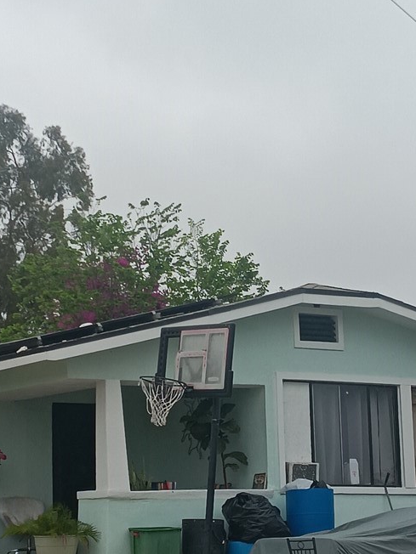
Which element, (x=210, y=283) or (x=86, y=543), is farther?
(x=210, y=283)

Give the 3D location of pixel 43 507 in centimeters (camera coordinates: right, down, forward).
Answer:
(-233, 328, 1564)

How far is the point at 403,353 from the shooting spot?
16.7 metres

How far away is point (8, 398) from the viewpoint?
51.9 ft

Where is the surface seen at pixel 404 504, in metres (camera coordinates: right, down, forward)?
(2.88, 3.34, 16.05)

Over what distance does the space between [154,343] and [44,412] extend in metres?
2.36

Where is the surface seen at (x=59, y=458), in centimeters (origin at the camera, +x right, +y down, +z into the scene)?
(-222, 271, 1646)

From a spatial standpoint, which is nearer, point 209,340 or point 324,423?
point 209,340

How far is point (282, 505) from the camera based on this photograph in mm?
14949

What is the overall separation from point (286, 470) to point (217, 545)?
1.76 metres

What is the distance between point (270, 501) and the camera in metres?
14.8

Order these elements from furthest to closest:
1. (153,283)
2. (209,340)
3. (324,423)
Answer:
(153,283) > (324,423) > (209,340)

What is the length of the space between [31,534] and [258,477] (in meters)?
3.18

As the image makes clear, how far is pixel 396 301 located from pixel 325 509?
345 centimetres

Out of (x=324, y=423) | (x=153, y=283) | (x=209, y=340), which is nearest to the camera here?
(x=209, y=340)

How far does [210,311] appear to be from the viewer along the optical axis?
1478 centimetres

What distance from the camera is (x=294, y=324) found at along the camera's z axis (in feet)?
52.2

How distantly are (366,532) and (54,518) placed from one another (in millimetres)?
3940

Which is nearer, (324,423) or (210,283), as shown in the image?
(324,423)

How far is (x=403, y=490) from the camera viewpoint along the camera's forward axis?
1604 cm

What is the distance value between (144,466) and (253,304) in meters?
3.49

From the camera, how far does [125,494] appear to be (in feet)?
45.7

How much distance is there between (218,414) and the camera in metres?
12.3
